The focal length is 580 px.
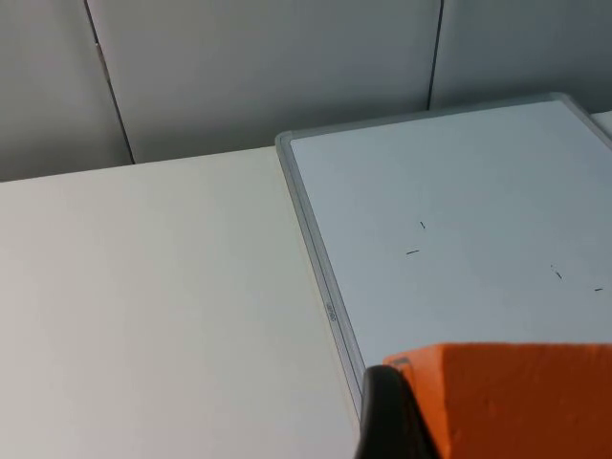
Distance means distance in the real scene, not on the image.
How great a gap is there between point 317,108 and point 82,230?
0.328m

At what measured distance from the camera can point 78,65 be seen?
67.3cm

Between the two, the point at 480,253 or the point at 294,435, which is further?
the point at 480,253

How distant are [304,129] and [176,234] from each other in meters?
0.227

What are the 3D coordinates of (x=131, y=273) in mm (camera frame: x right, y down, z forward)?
(-177, 32, 586)

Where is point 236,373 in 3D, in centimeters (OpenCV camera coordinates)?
(-6.2, 11.3, 49.7)

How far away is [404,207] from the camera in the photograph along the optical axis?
2.076 ft

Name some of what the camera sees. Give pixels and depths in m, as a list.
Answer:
- orange cube (521, 403): 0.093 m

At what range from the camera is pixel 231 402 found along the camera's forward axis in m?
0.478

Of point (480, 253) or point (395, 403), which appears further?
point (480, 253)

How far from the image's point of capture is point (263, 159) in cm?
71.7

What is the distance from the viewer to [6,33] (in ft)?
2.079

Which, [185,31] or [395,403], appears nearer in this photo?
[395,403]

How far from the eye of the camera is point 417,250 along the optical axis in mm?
586

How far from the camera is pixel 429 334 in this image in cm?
51.2

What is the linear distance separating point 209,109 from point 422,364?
68.0 cm

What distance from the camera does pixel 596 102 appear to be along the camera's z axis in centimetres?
83.3

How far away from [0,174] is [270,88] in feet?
1.181
